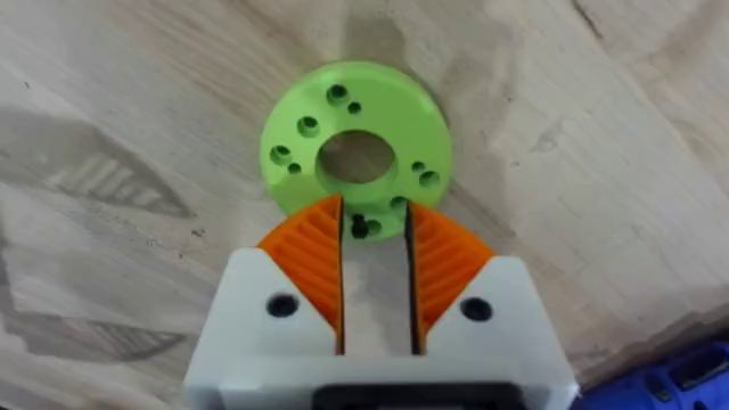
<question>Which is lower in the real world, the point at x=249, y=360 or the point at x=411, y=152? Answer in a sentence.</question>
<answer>Of the point at x=249, y=360 and the point at x=411, y=152, the point at x=411, y=152 is lower.</answer>
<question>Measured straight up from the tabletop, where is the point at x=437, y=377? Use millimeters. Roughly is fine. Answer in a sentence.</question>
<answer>Relative to the tabletop, the height of the point at x=437, y=377 is 142 mm.</answer>
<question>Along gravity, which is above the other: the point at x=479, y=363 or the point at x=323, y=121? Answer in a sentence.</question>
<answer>Of the point at x=479, y=363 and the point at x=323, y=121, the point at x=479, y=363 is higher.</answer>
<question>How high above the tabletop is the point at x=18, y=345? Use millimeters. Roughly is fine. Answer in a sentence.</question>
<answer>The point at x=18, y=345 is 0 mm above the tabletop.</answer>
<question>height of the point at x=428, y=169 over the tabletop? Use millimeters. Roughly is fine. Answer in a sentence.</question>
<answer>The point at x=428, y=169 is 20 mm above the tabletop.</answer>
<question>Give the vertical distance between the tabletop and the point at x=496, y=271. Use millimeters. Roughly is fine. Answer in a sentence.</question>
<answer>Measured up from the tabletop, the point at x=496, y=271 is at 112 mm.</answer>
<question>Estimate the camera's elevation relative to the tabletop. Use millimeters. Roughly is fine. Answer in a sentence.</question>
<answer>The lens's height over the tabletop is 190 mm.</answer>
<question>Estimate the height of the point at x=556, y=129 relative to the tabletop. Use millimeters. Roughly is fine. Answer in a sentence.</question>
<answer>The point at x=556, y=129 is 0 mm above the tabletop.</answer>
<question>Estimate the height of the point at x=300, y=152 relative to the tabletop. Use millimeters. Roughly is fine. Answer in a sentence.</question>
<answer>Relative to the tabletop, the height of the point at x=300, y=152 is 19 mm.</answer>
